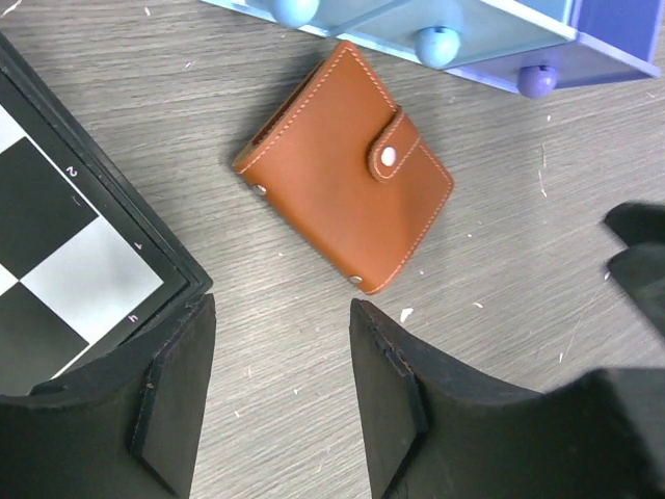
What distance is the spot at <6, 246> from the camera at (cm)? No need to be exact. 14 centimetres
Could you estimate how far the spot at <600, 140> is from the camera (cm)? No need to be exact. 36 centimetres
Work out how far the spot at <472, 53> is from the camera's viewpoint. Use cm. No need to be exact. 23 centimetres
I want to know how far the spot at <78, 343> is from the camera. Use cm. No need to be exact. 16 centimetres
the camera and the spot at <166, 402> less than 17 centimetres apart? Yes
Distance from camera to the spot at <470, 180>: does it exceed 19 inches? No
